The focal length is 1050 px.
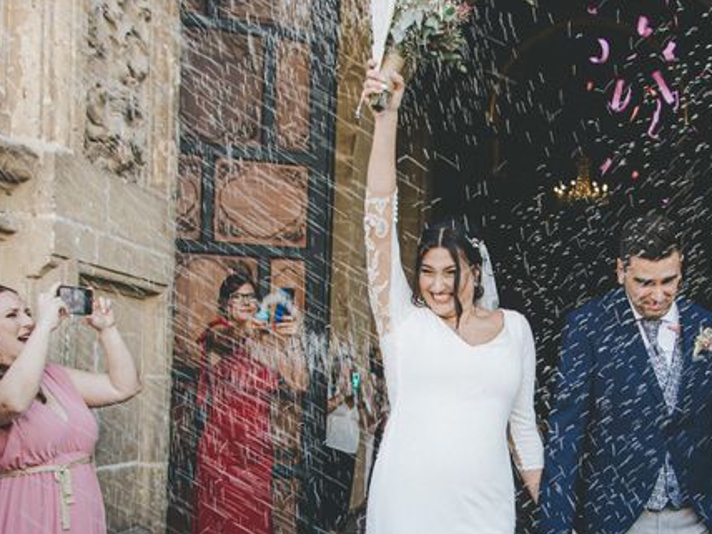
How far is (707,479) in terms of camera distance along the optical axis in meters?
3.67

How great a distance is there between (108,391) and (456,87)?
1094 cm

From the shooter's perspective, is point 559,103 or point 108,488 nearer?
point 108,488

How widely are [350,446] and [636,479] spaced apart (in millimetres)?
4627

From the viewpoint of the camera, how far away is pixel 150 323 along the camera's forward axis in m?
5.09

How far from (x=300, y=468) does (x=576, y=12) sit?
887cm

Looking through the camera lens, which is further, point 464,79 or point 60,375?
point 464,79

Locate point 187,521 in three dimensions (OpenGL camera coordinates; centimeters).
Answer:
(-95, -146, -610)

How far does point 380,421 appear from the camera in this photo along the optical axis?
10213mm

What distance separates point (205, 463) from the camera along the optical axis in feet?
19.2

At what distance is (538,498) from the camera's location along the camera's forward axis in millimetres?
3878

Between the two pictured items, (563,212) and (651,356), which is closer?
(651,356)

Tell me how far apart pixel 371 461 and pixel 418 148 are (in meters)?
4.21

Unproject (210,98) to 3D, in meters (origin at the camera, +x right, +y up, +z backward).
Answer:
(-0.86, 1.00, -6.59)

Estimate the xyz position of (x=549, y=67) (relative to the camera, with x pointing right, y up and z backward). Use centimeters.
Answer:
(288, 296, -1559)

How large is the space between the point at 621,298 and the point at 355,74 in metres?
6.89

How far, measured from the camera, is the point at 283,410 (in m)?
6.51

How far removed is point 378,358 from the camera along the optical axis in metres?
11.1

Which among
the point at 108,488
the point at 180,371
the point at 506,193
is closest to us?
the point at 108,488

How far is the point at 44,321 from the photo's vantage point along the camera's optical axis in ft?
11.9

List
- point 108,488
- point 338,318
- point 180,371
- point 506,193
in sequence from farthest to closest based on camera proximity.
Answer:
point 506,193 > point 338,318 > point 180,371 > point 108,488

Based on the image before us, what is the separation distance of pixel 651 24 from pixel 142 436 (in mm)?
10890

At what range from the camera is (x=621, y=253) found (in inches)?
155
